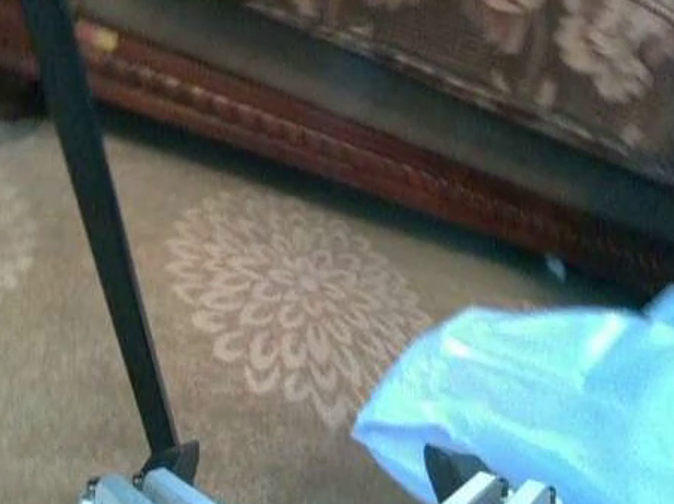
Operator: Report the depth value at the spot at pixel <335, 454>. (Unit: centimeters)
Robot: I'd say 55.6 centimeters.
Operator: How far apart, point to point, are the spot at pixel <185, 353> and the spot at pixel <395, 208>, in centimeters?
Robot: 60.6 centimeters or so.
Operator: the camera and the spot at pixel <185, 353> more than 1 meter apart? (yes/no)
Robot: No
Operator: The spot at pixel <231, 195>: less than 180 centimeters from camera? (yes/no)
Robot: Yes
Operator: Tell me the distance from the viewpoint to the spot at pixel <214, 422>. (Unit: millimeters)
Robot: It's roughly 514 millimeters from the lens.
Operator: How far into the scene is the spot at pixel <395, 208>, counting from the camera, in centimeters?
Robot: Approximately 106.3 centimeters.
